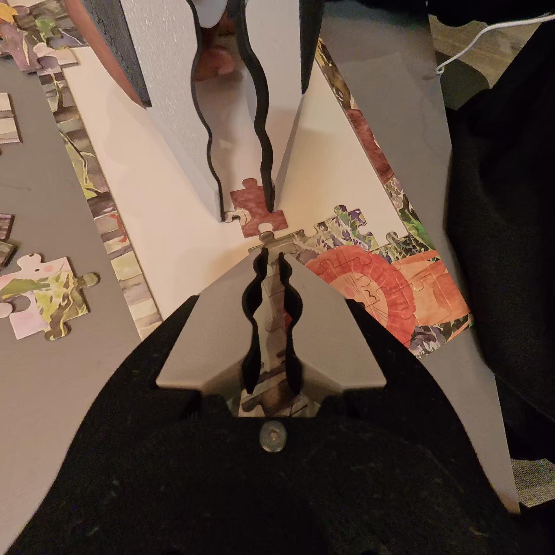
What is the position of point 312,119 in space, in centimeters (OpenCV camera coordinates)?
(2.9, -13.0, 19.1)

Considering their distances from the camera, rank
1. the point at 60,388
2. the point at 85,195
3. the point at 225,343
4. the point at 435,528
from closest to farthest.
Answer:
the point at 435,528 → the point at 225,343 → the point at 60,388 → the point at 85,195

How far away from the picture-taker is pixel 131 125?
15.5 cm

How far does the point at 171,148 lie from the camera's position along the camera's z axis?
0.12 metres

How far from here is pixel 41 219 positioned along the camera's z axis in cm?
13.2

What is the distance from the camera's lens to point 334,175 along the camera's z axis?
0.18 metres

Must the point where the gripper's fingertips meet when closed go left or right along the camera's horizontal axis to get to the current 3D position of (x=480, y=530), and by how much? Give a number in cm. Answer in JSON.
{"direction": "right", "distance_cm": 3.4}

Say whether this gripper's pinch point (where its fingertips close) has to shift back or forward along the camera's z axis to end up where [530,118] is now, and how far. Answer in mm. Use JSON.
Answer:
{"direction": "forward", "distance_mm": 26}

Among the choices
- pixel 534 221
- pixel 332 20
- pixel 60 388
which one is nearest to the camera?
pixel 60 388

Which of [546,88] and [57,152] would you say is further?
[546,88]

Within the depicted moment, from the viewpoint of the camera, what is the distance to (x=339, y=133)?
195 millimetres

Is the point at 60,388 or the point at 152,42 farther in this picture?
the point at 60,388

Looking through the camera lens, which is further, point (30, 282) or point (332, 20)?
point (332, 20)

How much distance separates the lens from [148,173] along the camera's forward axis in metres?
0.15

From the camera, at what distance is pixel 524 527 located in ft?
0.50

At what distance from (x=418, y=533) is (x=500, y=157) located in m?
0.27

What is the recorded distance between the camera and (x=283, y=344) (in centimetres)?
14.7

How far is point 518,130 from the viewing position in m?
0.19

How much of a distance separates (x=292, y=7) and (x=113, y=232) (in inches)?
5.60

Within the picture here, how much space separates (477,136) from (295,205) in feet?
0.63

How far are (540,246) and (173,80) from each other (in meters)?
0.24

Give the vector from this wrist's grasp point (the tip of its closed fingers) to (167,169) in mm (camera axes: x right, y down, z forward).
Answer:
(-73, -57, 2)

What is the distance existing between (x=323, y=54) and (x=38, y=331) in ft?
0.97

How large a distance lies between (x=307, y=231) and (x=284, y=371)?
0.10 m

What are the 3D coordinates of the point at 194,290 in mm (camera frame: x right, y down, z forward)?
(-51, 8, 142)

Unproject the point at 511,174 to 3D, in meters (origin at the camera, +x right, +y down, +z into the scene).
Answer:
(0.183, -0.081, 0.183)

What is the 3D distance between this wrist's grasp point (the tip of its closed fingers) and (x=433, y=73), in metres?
0.27
